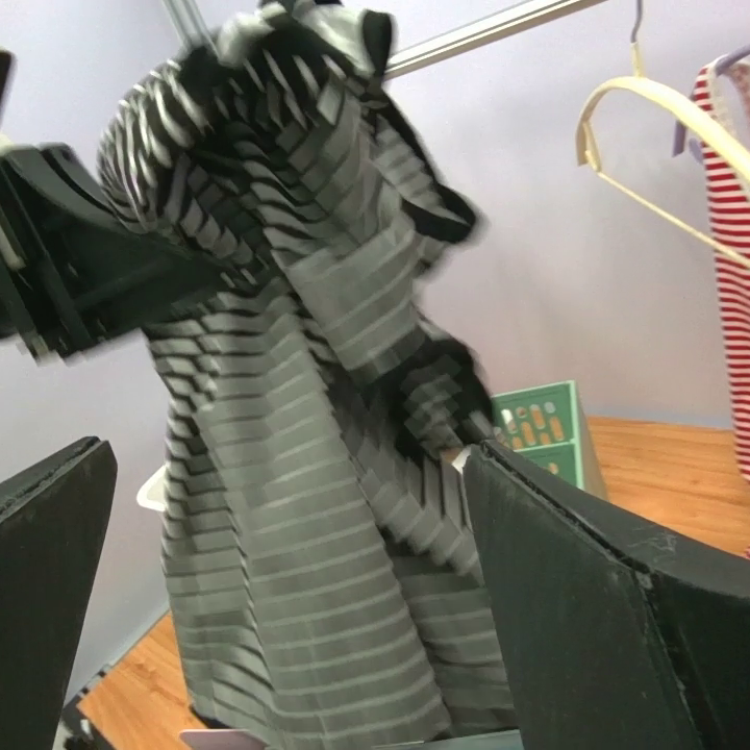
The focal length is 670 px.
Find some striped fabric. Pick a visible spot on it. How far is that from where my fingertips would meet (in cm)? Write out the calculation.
Where the fingertips would meet: at (284, 450), depth ≈ 14.9 cm
Striped fabric: at (266, 165), depth ≈ 28.0 cm
Ahead = object depth - fingertip depth = 28.0 - 14.9 = 13.1 cm
Right of the fingertips ≈ -0.8 cm
Down from the fingertips ≈ -10.4 cm
Straight-line distance = √(ahead² + right² + down²) = √(13.1² + (-0.8)² + (-10.4)²) = 16.7 cm
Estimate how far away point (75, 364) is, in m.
0.94
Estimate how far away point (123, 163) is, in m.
0.29
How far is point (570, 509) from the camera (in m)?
0.10
